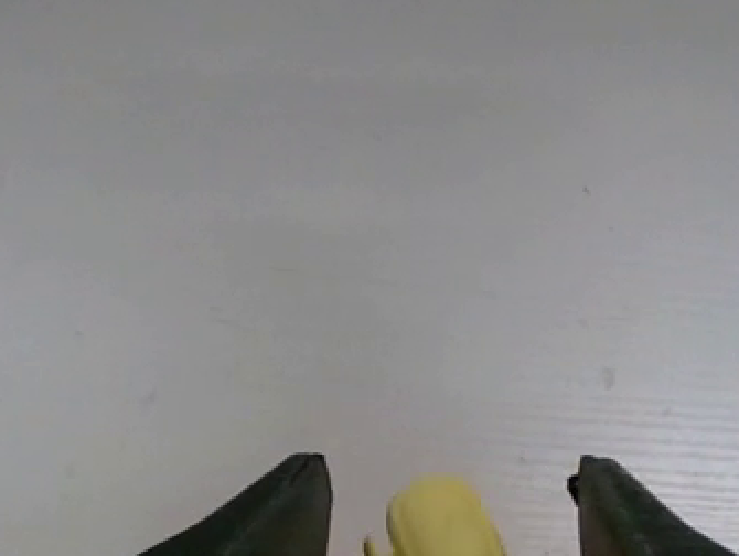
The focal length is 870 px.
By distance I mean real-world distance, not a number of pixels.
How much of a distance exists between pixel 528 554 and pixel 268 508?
0.488ft

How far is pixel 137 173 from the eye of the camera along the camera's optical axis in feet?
1.033

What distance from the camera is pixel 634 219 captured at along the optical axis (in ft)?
0.921

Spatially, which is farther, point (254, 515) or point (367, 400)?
point (367, 400)

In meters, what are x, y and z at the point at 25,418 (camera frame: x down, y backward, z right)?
(0.044, -0.282, -0.107)

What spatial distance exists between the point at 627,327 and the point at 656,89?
91 millimetres

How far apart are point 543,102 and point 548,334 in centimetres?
8.7

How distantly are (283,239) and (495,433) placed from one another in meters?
0.097

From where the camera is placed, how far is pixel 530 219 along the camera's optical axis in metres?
0.286

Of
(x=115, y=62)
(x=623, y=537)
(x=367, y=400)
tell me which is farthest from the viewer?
(x=115, y=62)

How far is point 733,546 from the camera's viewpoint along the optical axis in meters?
0.232

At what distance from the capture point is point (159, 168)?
1.031 feet

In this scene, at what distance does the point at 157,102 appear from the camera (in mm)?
326

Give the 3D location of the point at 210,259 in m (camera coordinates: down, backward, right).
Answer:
(-0.005, -0.297, -0.051)

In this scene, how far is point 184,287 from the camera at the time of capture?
0.294 meters

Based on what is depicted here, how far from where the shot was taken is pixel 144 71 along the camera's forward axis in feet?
1.092

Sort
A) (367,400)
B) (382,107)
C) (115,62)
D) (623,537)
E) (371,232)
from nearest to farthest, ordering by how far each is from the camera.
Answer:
(623,537)
(367,400)
(371,232)
(382,107)
(115,62)

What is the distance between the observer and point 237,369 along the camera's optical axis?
0.279m

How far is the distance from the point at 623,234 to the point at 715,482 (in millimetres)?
86

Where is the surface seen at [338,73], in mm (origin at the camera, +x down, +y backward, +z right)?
(-72, -321, -10)

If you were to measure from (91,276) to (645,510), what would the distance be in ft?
0.766

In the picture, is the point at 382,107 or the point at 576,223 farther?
the point at 382,107

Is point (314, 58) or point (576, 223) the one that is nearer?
point (576, 223)
